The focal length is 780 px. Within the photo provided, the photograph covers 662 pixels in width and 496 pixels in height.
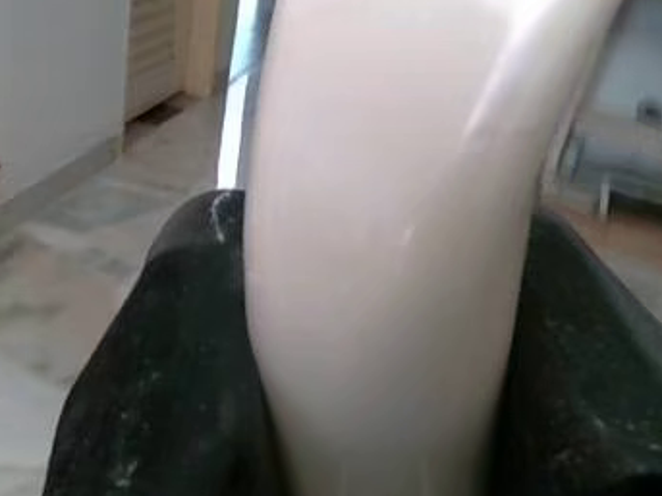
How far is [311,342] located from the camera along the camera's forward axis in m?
0.06

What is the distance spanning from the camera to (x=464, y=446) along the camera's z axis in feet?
0.21

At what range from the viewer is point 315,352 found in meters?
0.06

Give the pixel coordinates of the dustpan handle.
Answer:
[413,170]

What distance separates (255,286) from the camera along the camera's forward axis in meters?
0.06
